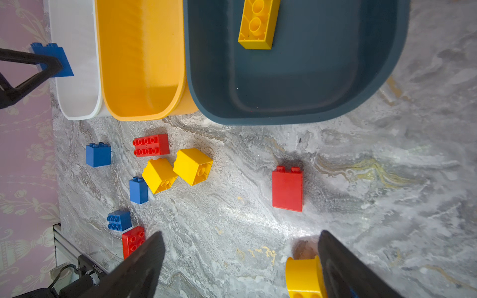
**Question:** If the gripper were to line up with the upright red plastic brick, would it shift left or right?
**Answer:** Right.

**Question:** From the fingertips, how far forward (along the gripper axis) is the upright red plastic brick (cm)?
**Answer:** 7.9 cm.

